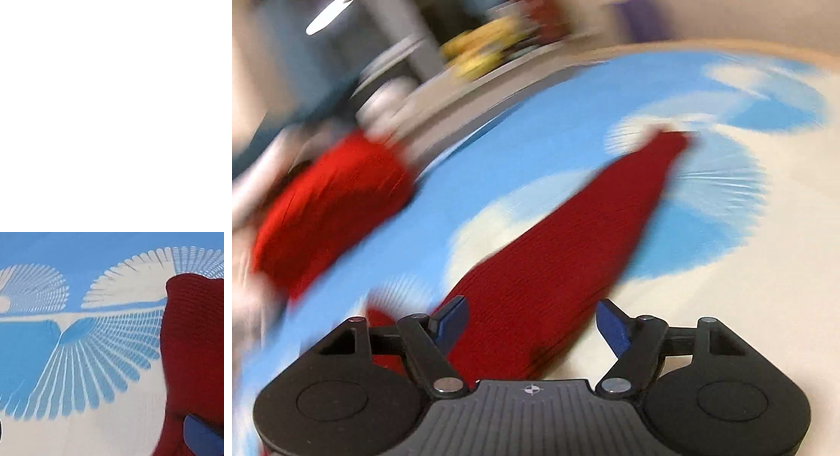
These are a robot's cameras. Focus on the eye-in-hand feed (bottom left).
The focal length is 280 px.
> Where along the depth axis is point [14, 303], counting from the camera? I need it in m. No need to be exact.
0.43 m
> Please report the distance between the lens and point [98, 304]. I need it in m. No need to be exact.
0.38 m
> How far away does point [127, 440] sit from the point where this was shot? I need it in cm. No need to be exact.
24 cm
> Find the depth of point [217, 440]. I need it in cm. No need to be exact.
10 cm
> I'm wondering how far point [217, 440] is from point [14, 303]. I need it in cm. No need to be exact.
40 cm
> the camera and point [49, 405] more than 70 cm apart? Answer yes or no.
No
